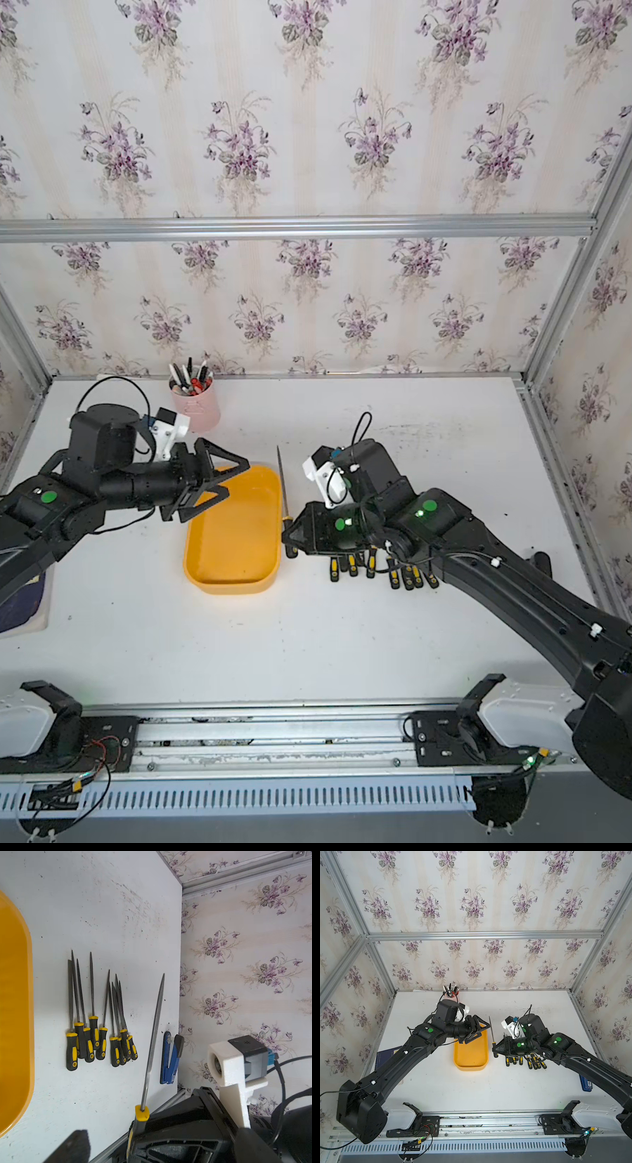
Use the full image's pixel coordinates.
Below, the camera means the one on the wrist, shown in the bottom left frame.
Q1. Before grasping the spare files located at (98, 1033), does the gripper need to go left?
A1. yes

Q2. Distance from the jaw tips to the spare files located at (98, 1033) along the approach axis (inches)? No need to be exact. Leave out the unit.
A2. 11

